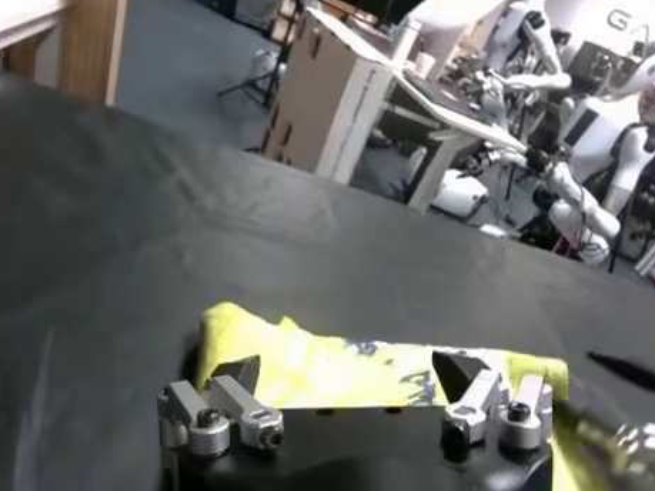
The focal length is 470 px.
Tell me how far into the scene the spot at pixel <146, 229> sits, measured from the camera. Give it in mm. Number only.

414

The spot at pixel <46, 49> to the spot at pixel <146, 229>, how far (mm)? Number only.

849

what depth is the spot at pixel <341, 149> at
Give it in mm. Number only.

1297

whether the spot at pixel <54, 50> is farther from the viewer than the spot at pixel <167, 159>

Yes.

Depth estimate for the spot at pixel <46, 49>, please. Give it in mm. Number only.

1011

